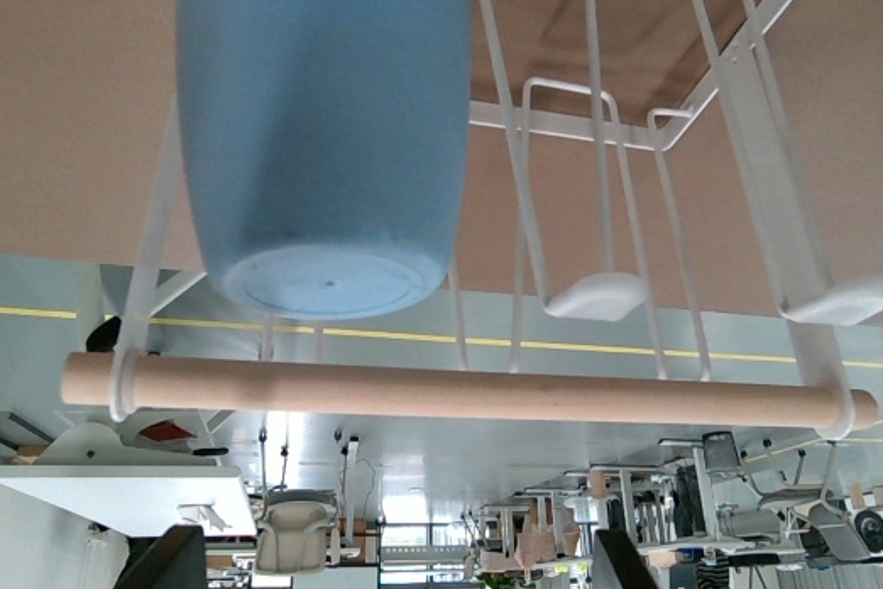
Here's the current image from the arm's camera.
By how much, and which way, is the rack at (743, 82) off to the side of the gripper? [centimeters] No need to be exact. 14 centimeters right, more or less.
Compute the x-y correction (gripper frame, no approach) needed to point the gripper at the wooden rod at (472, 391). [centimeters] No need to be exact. Move 2 centimeters right and 3 centimeters up.
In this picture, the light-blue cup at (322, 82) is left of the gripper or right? Easy: left.
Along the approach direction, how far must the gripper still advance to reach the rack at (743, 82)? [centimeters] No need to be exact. 13 centimeters ahead.
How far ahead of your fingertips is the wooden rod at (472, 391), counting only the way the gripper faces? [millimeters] 36 millimeters from the fingertips.
